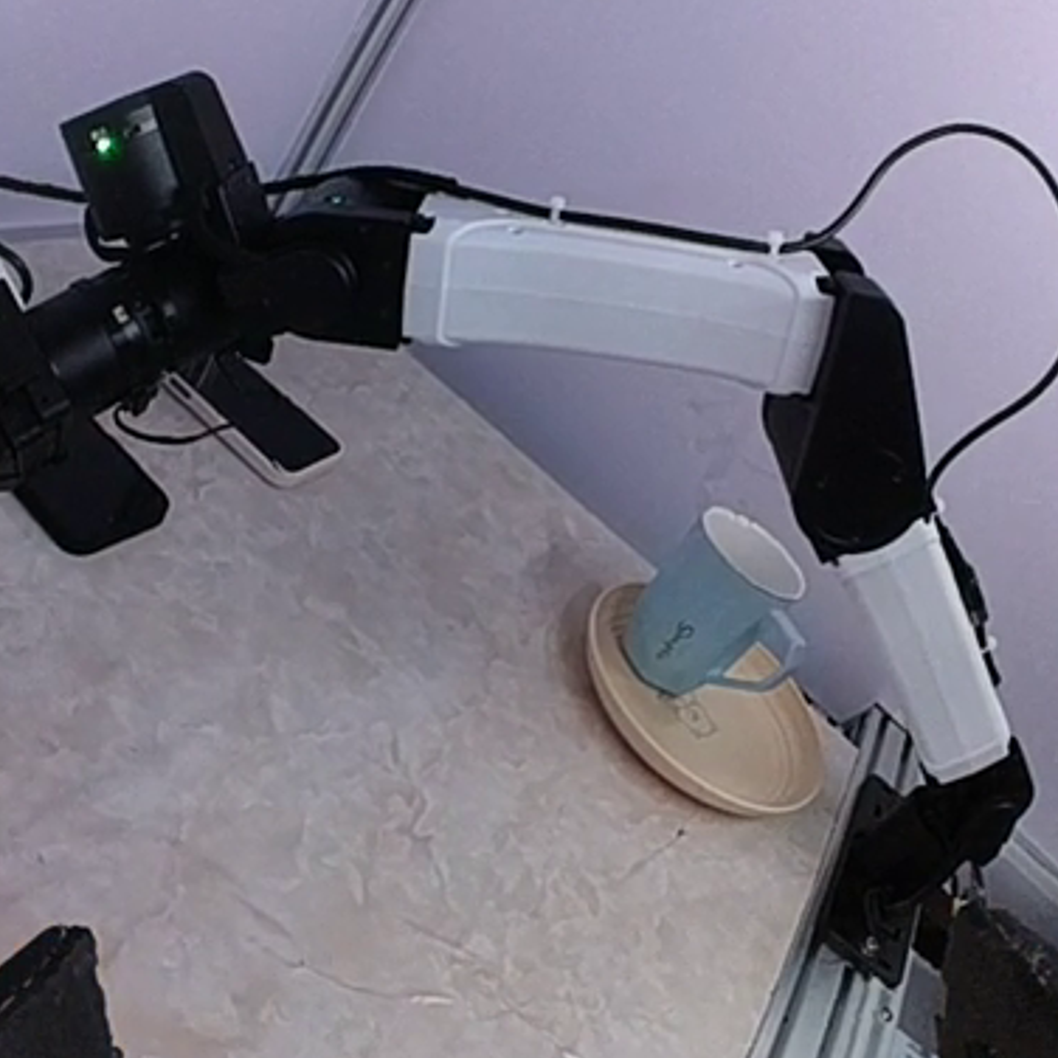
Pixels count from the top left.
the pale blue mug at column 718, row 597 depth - 23.7 inches.
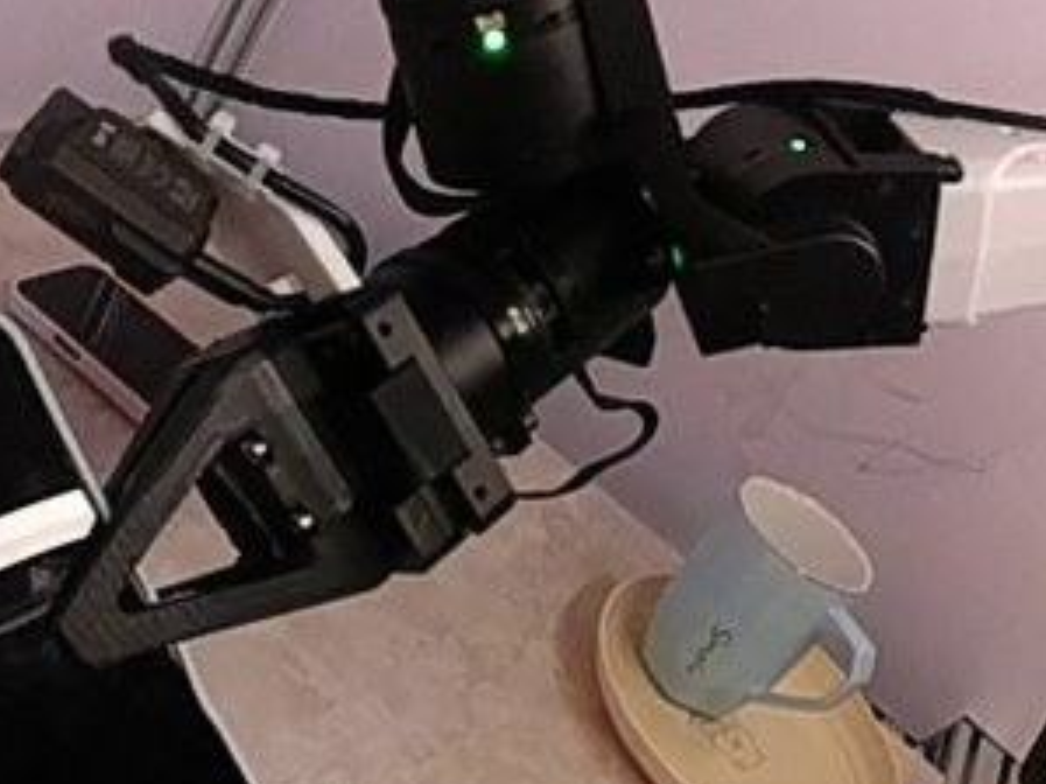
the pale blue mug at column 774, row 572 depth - 22.9 inches.
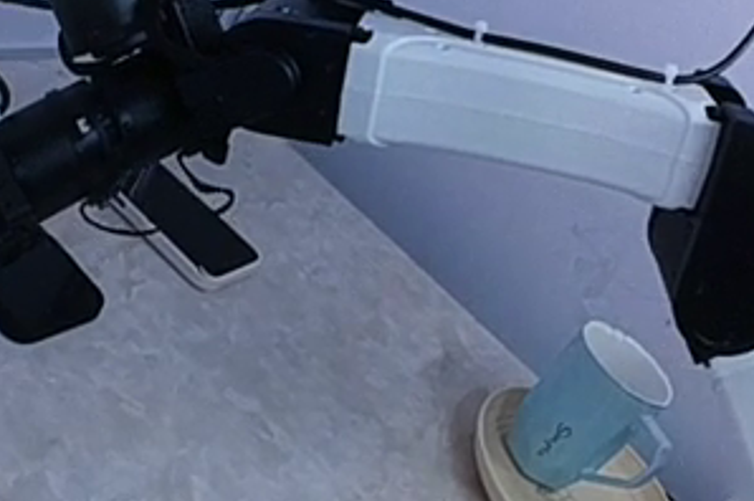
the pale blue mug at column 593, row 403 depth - 23.7 inches.
